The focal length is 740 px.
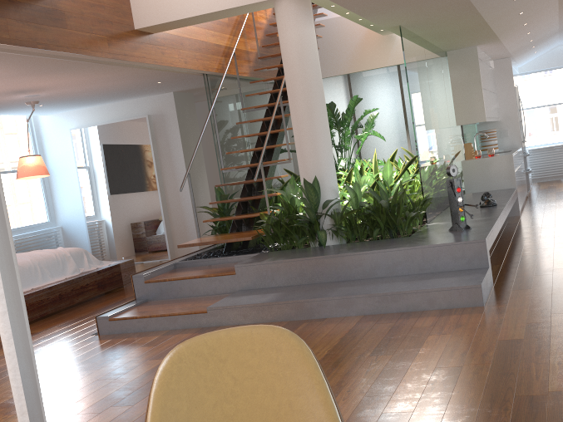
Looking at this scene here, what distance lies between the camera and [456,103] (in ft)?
31.5

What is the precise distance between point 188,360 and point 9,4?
4.25 meters

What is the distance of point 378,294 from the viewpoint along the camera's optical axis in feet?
17.0

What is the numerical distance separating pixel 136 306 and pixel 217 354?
4484 mm

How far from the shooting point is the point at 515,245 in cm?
720

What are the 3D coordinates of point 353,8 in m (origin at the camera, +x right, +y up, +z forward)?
(0.56, 1.58, 5.76)

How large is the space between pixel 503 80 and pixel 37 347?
28.2ft

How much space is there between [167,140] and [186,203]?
927 millimetres

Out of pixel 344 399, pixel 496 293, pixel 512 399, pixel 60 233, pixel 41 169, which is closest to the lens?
pixel 512 399

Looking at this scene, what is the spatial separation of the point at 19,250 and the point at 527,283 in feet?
24.4

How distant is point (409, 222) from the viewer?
631cm

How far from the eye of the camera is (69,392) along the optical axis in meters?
4.49

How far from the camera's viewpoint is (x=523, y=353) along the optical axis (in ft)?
12.4

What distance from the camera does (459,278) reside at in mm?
5229

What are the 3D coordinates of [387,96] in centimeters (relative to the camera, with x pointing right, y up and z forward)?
(154, 165, 1061)

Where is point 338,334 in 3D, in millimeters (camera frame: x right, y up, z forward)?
(372, -812, 4820)

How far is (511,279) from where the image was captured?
564 cm

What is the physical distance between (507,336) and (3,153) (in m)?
8.60

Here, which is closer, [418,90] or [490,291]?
[490,291]

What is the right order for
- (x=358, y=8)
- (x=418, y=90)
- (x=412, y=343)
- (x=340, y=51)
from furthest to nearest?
(x=340, y=51) → (x=418, y=90) → (x=358, y=8) → (x=412, y=343)

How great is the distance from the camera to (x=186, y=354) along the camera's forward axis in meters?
2.05

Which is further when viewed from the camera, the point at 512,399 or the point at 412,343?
the point at 412,343

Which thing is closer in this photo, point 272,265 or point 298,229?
point 272,265
